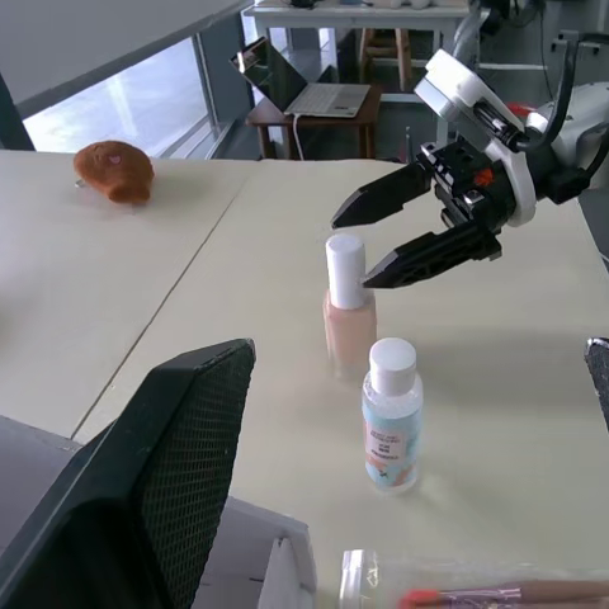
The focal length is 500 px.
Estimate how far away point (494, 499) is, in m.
0.29
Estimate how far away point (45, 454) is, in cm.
18.3
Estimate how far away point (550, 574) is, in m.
0.25
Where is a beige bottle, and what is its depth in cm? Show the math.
Location: (348, 303)
Edges: (323, 310), (374, 305)
Apparent size = sqrt((374 - 323)^2 + (310 - 305)^2) = 51 px
Actual size ≈ 3.3 cm
Depth = focal length * actual size / apparent size = 500 * 3.3 / 51 = 32.4 cm
